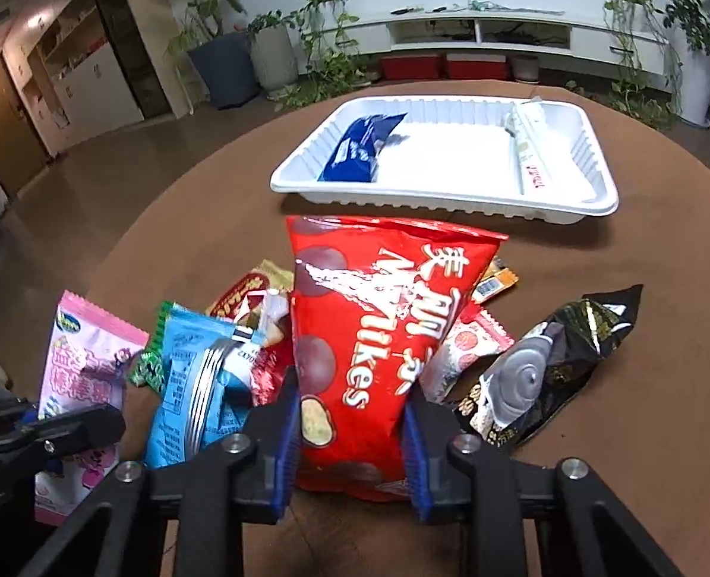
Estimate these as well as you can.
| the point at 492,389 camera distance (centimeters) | 13.1 |
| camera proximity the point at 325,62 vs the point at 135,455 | point at 135,455 |
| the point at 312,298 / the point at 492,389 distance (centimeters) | 7.9 |
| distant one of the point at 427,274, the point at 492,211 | point at 492,211 |
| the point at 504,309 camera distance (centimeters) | 22.0 |
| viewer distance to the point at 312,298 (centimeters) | 10.5 |
